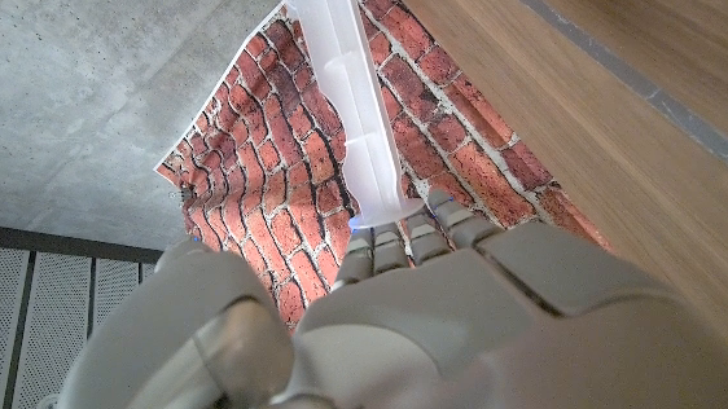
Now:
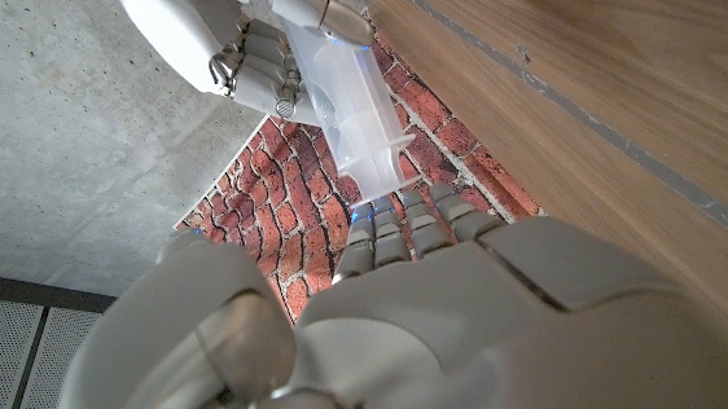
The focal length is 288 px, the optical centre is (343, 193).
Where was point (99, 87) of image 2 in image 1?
[50, 10]
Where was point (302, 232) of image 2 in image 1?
[285, 168]
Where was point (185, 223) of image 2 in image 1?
[166, 165]
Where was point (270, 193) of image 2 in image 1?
[250, 131]
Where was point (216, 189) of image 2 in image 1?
[195, 129]
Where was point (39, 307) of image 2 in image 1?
[25, 251]
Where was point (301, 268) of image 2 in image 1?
[284, 200]
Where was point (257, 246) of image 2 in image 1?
[240, 184]
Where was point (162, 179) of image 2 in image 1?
[136, 118]
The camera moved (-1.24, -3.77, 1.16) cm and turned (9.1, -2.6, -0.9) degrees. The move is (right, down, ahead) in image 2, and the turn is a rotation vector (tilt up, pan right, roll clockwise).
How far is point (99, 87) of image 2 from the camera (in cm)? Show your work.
Match in image 1: (50, 10)
Lens distortion: small, but non-square pixels can throw off triangulation
Depth ≈ 76.0 cm
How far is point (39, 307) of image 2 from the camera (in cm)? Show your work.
Match in image 1: (25, 251)
Lens distortion: small, but non-square pixels can throw off triangulation
Depth ≈ 111.1 cm
